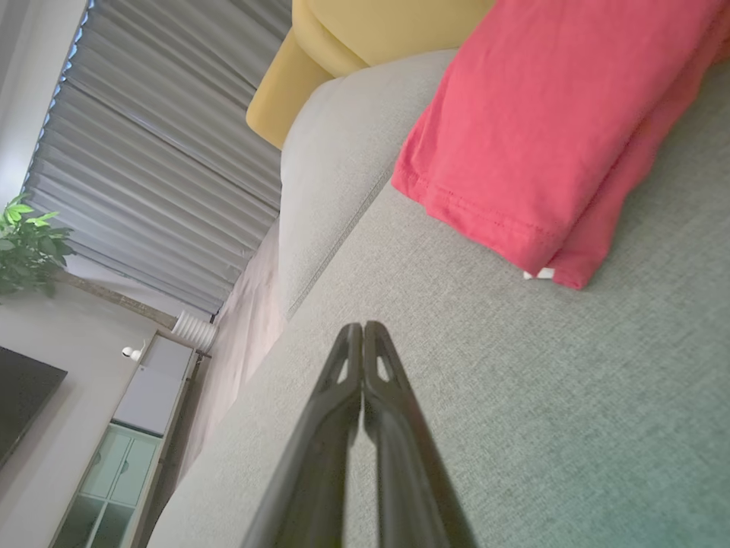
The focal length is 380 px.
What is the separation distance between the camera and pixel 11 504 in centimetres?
174.2

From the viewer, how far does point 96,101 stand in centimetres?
313.7

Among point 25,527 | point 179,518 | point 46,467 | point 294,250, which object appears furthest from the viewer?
point 46,467

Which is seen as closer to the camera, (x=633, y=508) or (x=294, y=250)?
(x=633, y=508)

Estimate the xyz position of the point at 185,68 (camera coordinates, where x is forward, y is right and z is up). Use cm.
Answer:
(314.5, -146.5, 167.5)

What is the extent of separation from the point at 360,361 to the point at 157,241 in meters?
4.194

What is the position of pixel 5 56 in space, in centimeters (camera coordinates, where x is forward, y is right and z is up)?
(273.3, -266.9, 162.2)

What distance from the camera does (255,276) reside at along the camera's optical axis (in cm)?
314.6

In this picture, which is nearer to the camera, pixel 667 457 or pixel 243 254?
pixel 667 457

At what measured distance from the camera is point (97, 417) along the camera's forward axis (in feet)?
7.851

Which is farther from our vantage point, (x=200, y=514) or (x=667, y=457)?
(x=200, y=514)

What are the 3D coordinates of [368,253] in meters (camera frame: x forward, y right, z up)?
(0.337, 0.003, 0.018)

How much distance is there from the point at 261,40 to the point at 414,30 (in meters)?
2.943

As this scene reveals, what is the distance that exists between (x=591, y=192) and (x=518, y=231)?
0.096 ft

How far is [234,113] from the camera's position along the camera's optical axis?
10.990ft

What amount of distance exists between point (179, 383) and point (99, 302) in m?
1.272

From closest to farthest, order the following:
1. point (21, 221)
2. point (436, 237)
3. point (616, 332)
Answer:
point (616, 332) < point (436, 237) < point (21, 221)

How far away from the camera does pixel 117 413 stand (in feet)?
7.133

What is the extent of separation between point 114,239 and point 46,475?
2333 mm

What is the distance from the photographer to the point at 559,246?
14.9cm

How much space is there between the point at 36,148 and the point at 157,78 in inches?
48.95

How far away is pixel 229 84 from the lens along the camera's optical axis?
324.8 cm

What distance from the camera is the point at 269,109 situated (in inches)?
102.83
